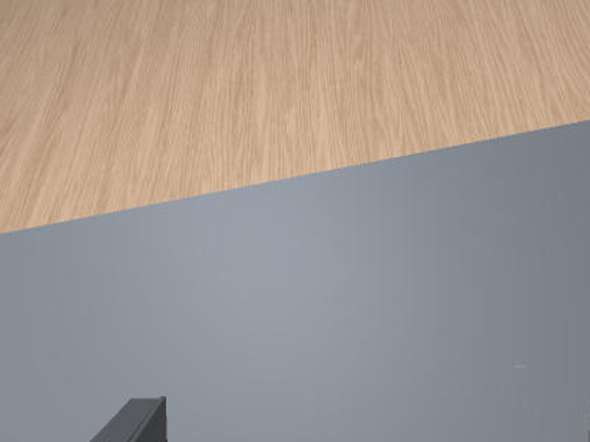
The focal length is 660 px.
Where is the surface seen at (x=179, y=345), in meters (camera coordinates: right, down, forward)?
(-0.052, 0.057, 0.299)

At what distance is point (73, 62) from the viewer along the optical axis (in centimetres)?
210.4

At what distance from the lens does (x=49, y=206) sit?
1670 mm

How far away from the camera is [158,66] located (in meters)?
1.955

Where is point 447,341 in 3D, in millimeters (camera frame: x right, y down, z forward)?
(62, 49, 264)

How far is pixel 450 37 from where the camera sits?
167.3cm

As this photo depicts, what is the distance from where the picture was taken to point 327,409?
0.259m

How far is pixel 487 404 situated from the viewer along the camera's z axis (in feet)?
0.796

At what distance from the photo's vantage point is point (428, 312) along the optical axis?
275 mm

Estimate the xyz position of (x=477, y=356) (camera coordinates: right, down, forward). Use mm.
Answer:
(72, 54, 256)

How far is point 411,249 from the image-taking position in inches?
11.74

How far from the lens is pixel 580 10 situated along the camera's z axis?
5.262ft
